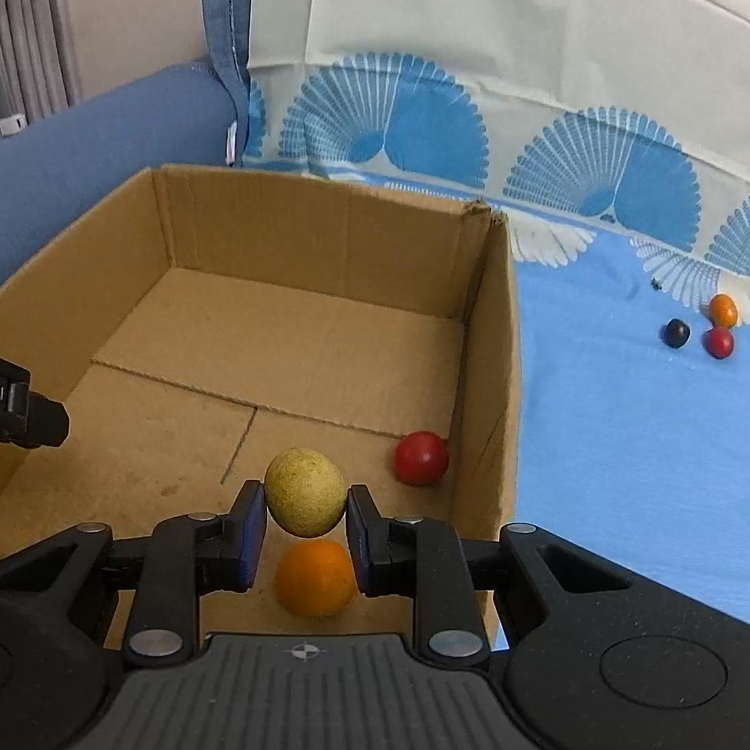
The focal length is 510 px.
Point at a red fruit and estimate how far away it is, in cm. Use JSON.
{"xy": [421, 457], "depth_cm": 27.9}
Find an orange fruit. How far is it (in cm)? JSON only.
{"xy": [316, 578], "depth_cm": 21.5}
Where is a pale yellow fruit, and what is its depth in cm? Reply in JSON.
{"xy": [306, 491], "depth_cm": 12.9}
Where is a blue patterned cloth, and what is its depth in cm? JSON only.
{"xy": [619, 466], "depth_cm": 32.0}
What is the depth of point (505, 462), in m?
0.177
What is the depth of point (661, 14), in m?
0.375
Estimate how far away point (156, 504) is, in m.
0.280
